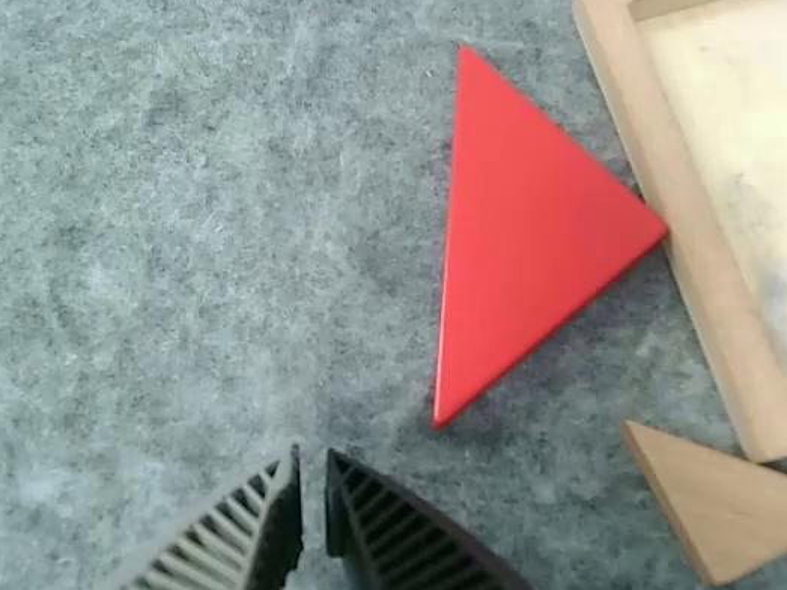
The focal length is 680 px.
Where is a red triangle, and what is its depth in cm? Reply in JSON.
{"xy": [522, 225], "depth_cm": 15.1}
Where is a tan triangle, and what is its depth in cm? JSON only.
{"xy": [729, 506], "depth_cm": 13.3}
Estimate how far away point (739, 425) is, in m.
0.140
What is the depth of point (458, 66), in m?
0.173
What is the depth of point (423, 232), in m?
0.162
